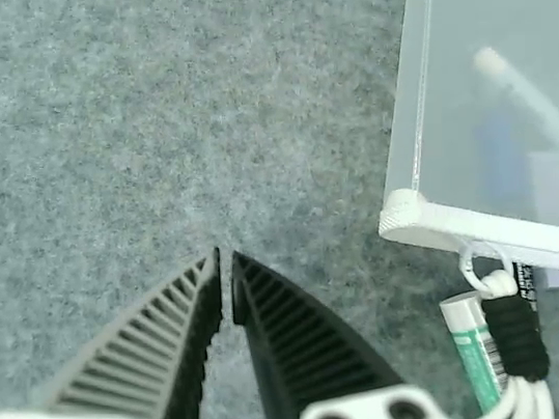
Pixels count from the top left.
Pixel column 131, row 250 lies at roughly 19.3 centimetres from the camera.
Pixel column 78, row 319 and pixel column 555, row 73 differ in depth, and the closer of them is pixel column 78, row 319.
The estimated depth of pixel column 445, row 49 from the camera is 23.0 centimetres.
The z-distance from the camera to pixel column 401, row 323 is 19.8 centimetres.
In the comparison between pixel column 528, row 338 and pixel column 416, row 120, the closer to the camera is pixel column 528, row 338.
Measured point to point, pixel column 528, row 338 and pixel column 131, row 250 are 15.7 centimetres apart.
